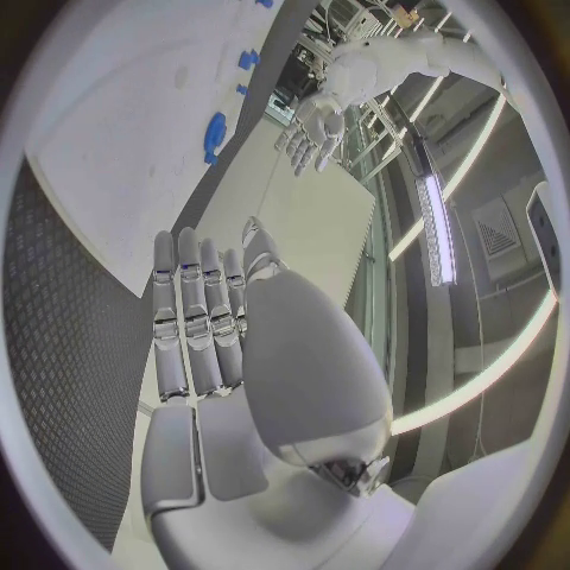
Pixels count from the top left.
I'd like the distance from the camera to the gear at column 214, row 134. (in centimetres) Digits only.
21
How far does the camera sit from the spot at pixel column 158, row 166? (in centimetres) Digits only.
13
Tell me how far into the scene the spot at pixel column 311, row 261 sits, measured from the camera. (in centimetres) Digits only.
128
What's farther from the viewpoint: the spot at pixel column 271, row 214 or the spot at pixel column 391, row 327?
spot at pixel column 391, row 327
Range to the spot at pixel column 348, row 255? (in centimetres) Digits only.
135
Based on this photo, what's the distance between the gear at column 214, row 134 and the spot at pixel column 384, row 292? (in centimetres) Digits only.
288
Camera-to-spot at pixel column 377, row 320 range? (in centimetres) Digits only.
242
